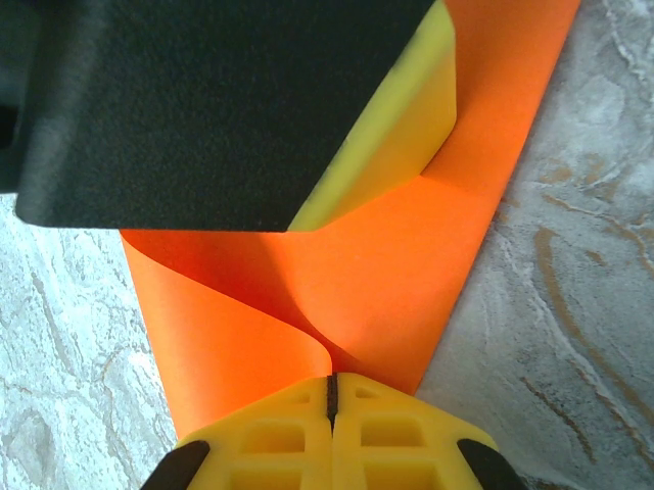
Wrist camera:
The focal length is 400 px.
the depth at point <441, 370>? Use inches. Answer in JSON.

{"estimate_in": 3.4}

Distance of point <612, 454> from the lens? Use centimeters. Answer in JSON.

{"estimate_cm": 7.2}

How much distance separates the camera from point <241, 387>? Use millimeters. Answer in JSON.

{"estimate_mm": 103}

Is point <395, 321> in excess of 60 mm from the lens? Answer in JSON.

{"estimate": true}

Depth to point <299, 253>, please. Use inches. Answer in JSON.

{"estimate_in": 3.8}

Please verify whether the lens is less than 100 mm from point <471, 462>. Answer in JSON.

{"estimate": true}

